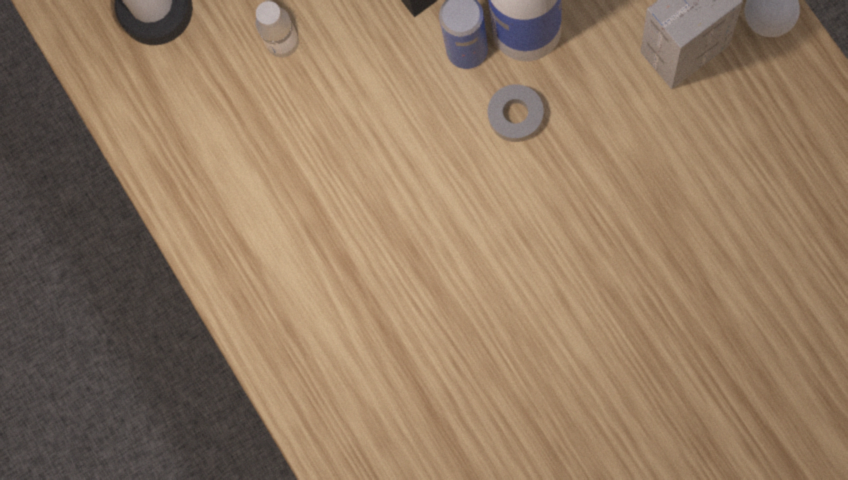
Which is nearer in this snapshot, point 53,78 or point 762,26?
point 762,26

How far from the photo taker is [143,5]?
201.1 centimetres

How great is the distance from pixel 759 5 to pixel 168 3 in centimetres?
74.0

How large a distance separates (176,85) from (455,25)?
1.288 ft

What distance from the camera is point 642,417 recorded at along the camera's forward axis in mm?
1948

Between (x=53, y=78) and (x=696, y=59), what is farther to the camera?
(x=53, y=78)

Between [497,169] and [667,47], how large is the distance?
264 mm

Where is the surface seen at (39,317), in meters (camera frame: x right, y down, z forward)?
(-0.649, 0.131, 2.735)

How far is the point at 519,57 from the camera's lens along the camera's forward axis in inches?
80.38

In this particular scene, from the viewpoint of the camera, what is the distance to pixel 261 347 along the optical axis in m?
2.004

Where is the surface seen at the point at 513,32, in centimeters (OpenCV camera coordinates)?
(10.8, -25.0, 195.4)

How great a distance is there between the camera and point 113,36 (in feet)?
6.911

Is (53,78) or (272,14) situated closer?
(272,14)

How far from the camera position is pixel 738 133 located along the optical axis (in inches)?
79.20

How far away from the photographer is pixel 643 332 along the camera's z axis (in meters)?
1.969

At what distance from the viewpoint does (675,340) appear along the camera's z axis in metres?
1.964

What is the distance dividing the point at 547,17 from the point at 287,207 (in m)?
0.406
